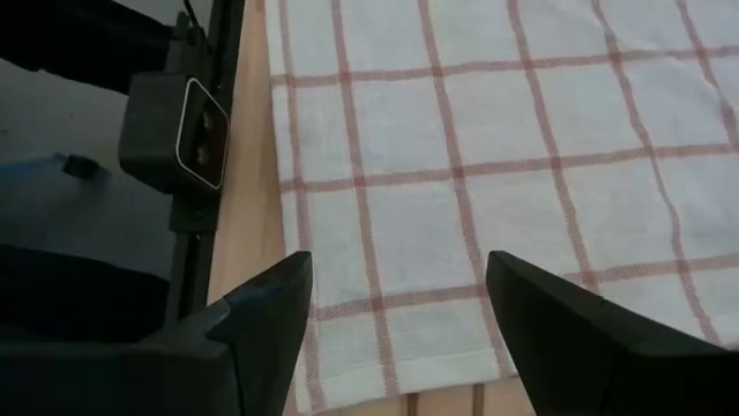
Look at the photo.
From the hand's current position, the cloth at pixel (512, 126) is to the right.
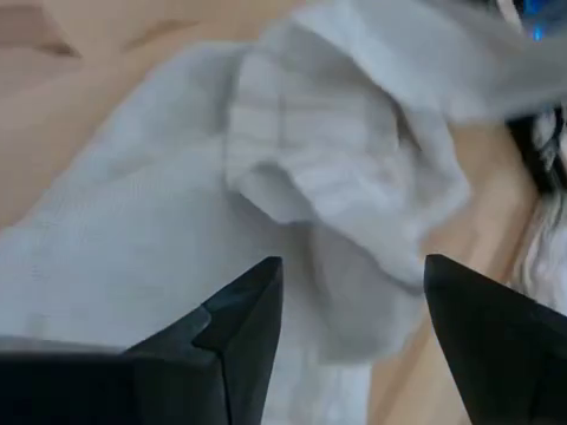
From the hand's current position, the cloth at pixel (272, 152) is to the left.
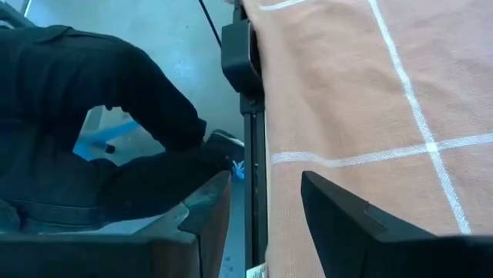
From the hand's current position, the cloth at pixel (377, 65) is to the right.
